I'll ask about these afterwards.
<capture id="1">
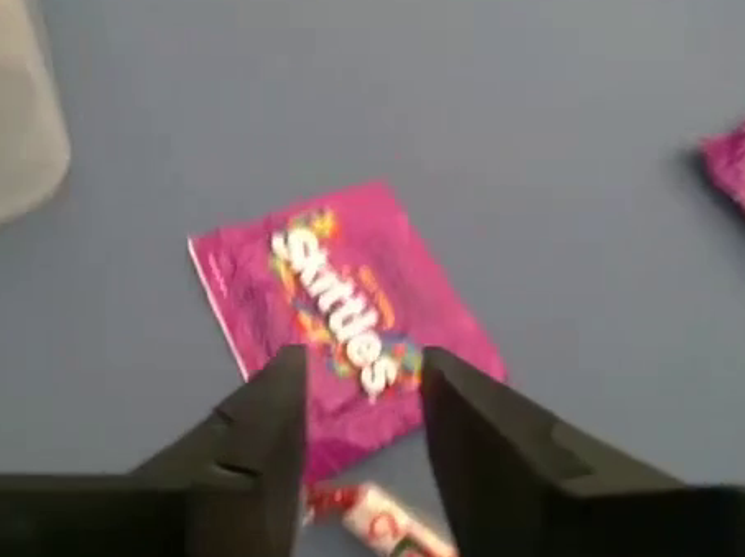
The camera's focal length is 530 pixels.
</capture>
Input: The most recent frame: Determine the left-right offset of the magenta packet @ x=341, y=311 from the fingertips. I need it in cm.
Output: 0.4 to the left
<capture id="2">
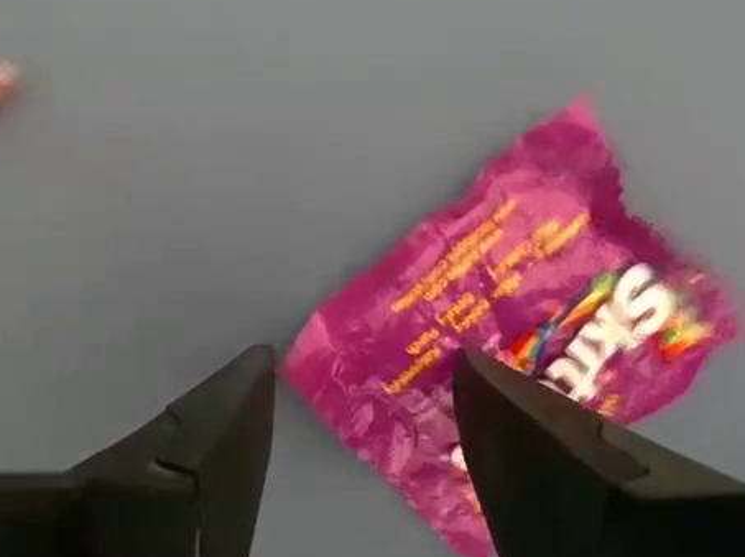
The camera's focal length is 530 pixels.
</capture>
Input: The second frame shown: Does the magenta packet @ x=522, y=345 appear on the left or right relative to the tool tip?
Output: right
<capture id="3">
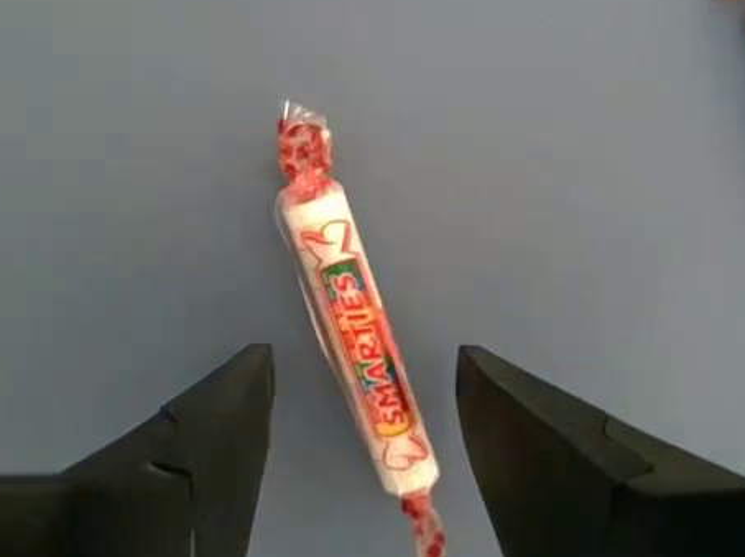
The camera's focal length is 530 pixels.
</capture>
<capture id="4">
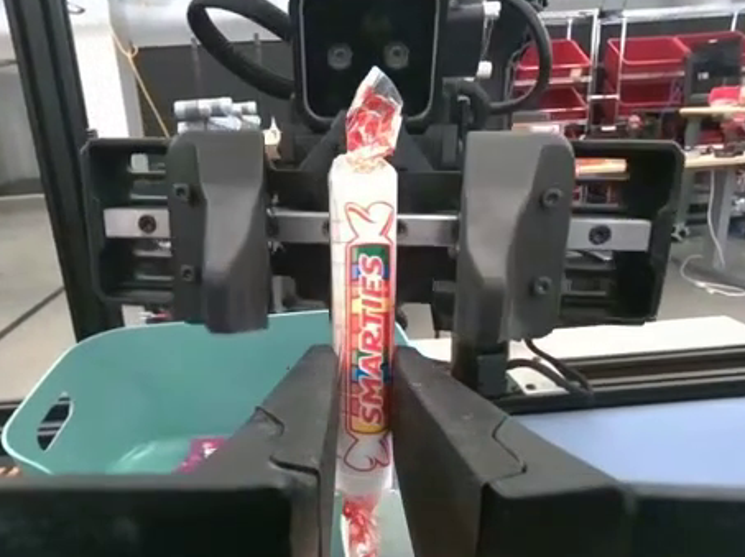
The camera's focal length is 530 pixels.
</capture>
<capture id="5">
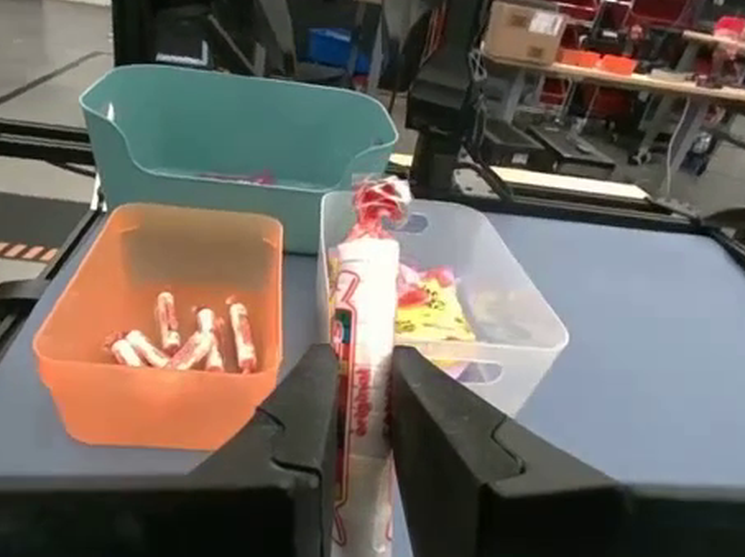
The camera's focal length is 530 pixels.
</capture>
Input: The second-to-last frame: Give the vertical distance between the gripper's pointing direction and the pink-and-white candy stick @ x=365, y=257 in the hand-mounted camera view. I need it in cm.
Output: 2.4 up
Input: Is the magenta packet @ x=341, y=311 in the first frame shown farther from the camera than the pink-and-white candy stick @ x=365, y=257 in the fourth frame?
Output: yes
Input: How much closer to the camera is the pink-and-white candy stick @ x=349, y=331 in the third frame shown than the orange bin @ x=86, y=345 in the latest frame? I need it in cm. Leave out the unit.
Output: 23.2
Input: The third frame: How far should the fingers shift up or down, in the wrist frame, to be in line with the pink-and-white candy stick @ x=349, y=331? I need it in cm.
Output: 1.0 up
